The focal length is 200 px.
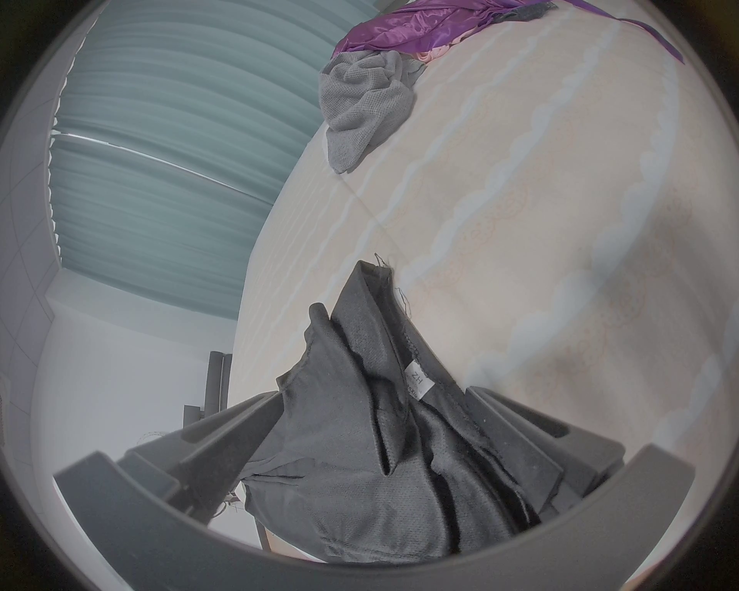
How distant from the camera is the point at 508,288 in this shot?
0.282ft

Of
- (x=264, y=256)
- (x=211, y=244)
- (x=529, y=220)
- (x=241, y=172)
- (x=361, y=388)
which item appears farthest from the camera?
(x=211, y=244)

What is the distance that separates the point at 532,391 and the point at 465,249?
8.2 cm

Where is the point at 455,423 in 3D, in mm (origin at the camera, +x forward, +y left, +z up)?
(83, -43, -63)

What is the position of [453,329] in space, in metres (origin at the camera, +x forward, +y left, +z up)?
(0.104, -0.046, -0.019)

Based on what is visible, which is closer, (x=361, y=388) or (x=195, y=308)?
(x=361, y=388)

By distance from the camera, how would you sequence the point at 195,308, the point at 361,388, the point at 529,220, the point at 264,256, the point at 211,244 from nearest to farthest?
the point at 529,220 → the point at 361,388 → the point at 264,256 → the point at 211,244 → the point at 195,308

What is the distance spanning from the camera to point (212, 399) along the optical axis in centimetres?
154.5

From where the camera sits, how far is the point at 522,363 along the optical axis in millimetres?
73

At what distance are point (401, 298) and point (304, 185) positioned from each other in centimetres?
52.7

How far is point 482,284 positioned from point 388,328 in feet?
0.203

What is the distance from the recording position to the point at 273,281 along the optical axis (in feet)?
1.472

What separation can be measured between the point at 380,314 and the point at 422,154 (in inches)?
5.96

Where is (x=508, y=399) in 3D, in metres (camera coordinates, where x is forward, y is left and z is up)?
(0.069, -0.059, -0.044)

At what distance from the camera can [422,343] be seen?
116mm

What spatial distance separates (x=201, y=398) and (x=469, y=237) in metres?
2.604

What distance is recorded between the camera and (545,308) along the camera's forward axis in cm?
7.1

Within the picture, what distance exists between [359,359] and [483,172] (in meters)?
0.149

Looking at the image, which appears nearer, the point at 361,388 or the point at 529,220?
the point at 529,220

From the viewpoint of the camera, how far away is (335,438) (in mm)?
121

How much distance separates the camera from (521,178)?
88 mm

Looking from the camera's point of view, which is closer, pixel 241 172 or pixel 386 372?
pixel 386 372

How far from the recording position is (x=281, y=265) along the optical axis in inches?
16.71
